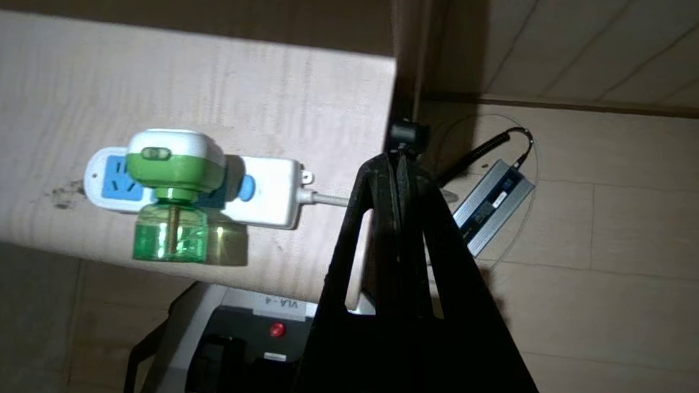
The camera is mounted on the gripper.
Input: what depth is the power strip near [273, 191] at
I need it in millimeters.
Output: 389
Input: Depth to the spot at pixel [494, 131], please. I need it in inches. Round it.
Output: 45
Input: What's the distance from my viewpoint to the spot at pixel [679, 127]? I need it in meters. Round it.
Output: 1.08
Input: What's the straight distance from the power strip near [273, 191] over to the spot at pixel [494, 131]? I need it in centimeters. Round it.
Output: 87
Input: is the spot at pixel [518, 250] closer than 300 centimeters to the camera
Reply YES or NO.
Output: YES.
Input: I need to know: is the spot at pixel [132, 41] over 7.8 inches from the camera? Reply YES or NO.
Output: YES.
